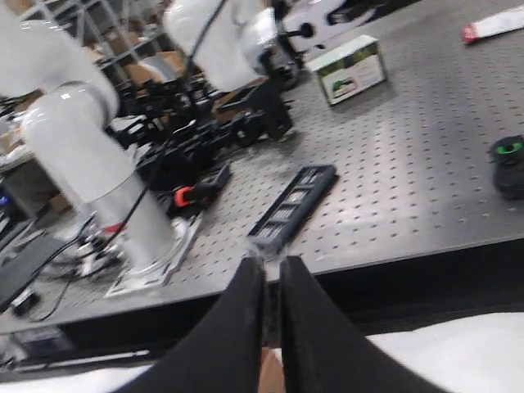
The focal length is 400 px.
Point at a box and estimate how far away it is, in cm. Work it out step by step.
Position in the image: (350, 69)
Edge pixels: (320, 84), (379, 54)
Span in the image = √((379 − 320)² + (84 − 54)²) = 66 px
Real span ≈ 14.3 cm
Depth = focal length × real span ÷ span in the image = 400 × 14.3 ÷ 66 = 86.7 cm
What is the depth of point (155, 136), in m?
1.149
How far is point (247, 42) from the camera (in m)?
0.533
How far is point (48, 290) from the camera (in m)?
0.806
